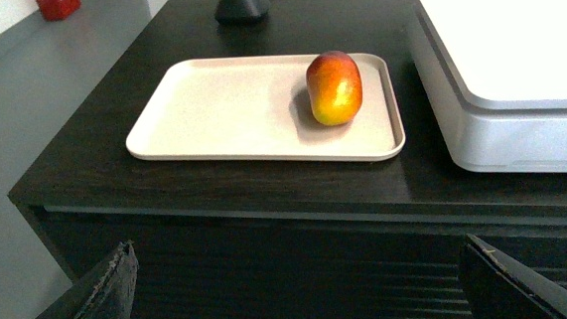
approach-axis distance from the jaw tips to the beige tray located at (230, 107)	38.9 cm
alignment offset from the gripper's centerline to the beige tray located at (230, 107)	Left 4.1 cm / down 12.9 cm
